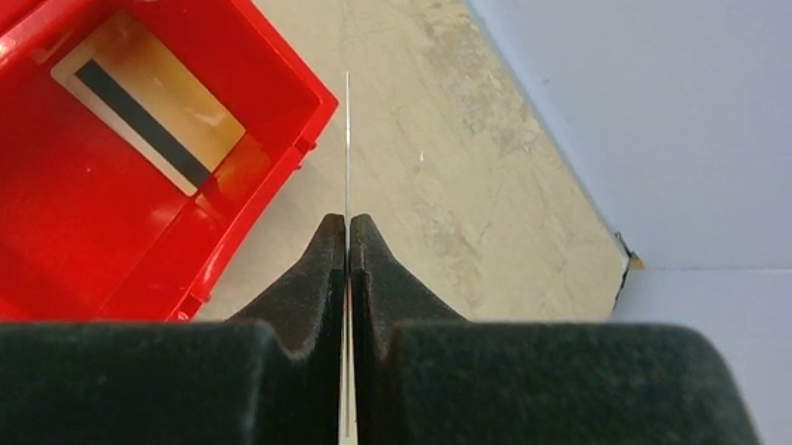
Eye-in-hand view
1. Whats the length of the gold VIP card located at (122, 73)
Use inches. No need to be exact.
4 inches end to end.
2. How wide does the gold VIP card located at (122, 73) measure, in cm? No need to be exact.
Something like 5 centimetres.
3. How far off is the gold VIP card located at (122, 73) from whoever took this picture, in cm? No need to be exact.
About 29 centimetres.
